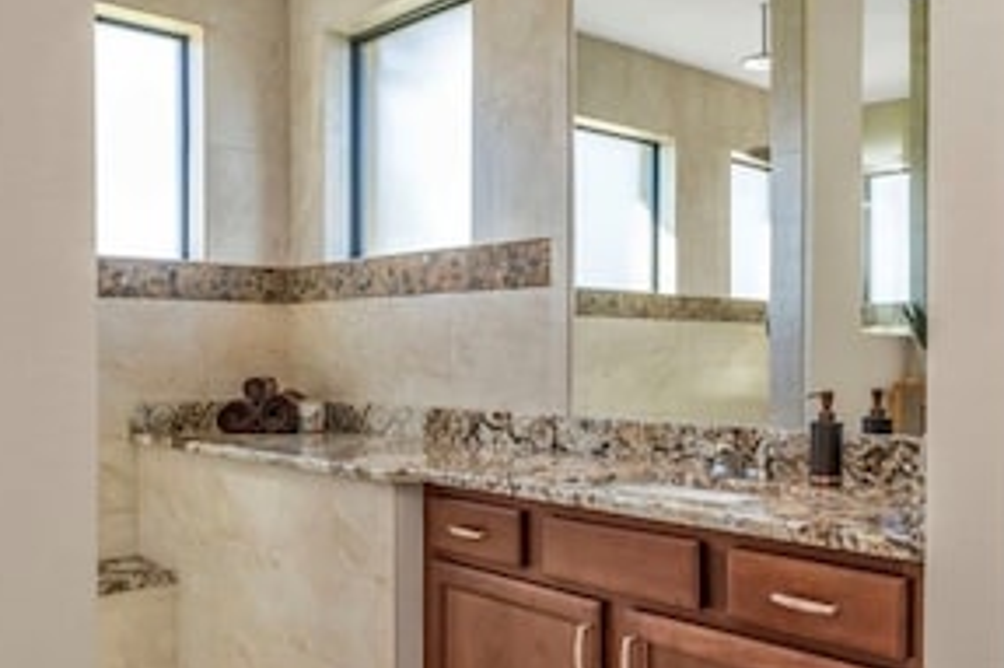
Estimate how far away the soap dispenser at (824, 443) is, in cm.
214.3
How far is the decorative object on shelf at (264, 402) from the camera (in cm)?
360.9
